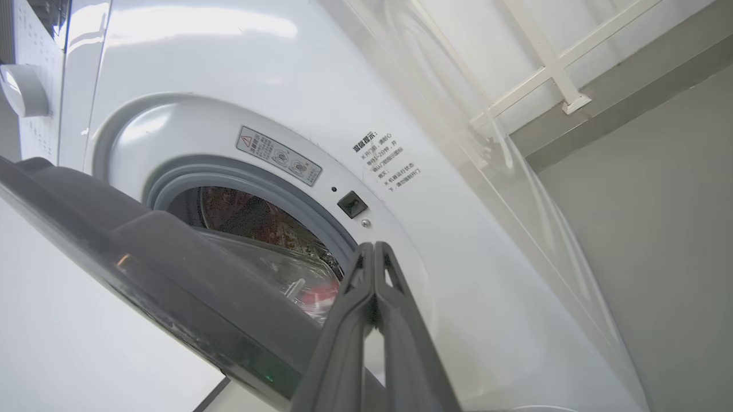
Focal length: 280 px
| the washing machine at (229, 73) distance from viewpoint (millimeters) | 211 |
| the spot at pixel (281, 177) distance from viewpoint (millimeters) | 273 |
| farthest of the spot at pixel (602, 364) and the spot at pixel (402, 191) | spot at pixel (602, 364) |
